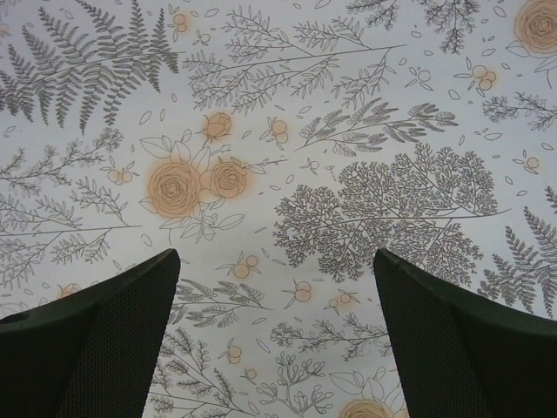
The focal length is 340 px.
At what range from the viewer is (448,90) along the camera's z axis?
0.766ft

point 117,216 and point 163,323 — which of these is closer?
point 163,323

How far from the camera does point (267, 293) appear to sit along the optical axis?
247mm

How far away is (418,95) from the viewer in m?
0.235

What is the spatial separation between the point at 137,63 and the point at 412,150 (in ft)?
0.689

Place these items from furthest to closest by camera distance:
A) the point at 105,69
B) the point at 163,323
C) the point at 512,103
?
the point at 105,69 > the point at 512,103 > the point at 163,323

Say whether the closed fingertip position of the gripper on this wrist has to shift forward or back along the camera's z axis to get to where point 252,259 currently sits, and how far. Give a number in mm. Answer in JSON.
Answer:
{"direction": "forward", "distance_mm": 98}

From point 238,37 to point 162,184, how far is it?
0.120 meters

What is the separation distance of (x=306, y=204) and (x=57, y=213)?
19.1 cm

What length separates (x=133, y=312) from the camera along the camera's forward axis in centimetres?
10.3

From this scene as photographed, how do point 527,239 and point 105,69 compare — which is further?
point 105,69

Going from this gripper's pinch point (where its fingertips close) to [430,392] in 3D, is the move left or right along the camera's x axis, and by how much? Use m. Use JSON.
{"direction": "right", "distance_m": 0.043}

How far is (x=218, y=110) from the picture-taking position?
24.7cm

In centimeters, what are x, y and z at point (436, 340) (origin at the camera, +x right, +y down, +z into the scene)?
(4.2, 3.4, 8.9)

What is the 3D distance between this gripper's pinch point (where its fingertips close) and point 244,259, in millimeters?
103

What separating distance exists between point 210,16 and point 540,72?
0.232m

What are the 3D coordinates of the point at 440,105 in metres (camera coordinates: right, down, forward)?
(0.112, -0.074, 0.234)

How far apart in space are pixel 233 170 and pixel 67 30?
0.166 m

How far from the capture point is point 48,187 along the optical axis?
26.0 centimetres

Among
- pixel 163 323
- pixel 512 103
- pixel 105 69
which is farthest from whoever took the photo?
pixel 105 69

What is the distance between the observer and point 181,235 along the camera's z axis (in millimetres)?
252

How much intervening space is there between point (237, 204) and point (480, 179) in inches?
6.70

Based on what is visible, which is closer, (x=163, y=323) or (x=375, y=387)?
(x=163, y=323)

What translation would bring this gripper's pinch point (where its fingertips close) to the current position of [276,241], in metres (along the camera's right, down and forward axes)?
(0.000, 0.001, 0.096)

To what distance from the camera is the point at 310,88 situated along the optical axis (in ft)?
0.792

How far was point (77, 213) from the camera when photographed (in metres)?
0.258

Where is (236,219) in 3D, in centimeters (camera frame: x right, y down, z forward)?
(-3.1, 0.5, 24.8)
